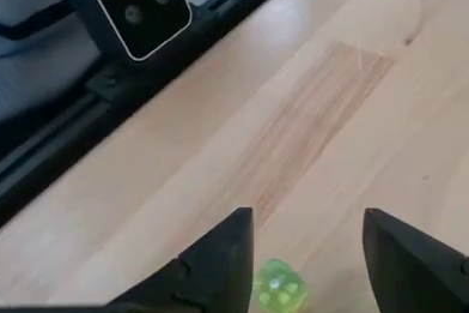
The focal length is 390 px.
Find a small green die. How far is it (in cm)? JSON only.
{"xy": [279, 293], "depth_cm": 12.2}
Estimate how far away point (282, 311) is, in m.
0.120
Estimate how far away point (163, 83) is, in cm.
20.8
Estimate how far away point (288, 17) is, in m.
0.221
